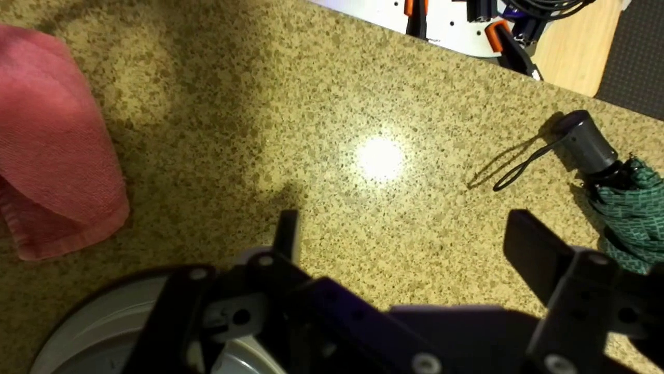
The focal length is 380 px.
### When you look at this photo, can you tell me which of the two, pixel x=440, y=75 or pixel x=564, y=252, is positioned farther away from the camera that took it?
I think pixel x=440, y=75.

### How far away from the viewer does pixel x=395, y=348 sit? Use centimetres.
About 7.3 centimetres.

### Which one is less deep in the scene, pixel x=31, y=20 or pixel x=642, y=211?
That would be pixel x=31, y=20.

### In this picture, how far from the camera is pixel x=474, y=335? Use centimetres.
The camera is 8.8 centimetres from pixel x=474, y=335.

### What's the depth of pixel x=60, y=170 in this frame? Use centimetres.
28.6 centimetres from the camera.

